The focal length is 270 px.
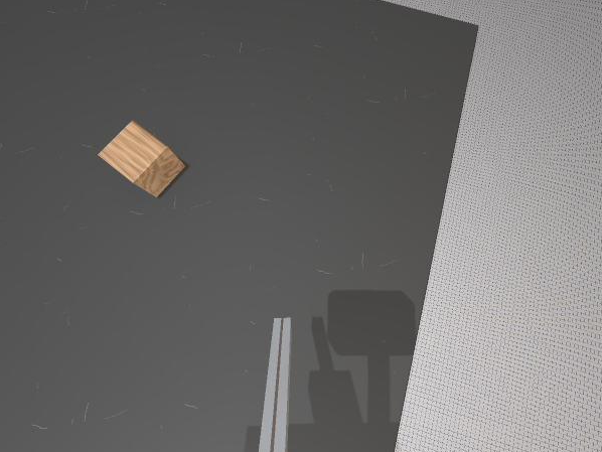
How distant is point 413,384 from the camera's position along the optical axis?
0.977 meters

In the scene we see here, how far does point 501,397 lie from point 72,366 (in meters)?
1.282

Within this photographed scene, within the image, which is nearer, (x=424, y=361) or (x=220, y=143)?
(x=220, y=143)

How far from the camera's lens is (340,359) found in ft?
0.786

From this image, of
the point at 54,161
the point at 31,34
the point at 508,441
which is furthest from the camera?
the point at 508,441

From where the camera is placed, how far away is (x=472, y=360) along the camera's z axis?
999mm

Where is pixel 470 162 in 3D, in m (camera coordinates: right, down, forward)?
(0.728, -0.274, 1.161)

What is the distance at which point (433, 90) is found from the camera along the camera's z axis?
29.9cm

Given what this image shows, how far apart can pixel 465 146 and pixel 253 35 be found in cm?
116.9

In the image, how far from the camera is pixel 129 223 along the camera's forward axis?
258 mm

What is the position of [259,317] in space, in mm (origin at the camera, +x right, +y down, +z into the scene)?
(-39, 84, 245)

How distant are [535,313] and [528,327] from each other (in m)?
0.063

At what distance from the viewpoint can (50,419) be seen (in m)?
0.223

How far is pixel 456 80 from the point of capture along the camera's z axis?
303 millimetres

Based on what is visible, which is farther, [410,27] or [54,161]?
[410,27]

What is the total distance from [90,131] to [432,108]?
0.368 m

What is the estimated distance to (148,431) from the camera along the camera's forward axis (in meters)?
0.223
